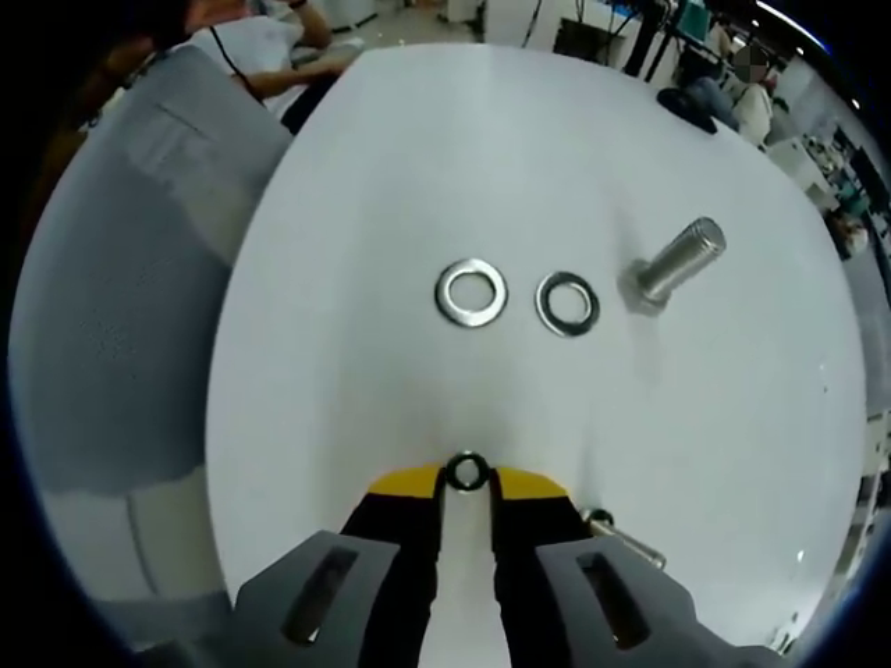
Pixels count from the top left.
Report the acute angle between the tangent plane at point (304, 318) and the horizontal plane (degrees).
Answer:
about 0°
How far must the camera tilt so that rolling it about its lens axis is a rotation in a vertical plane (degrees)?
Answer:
about 73°
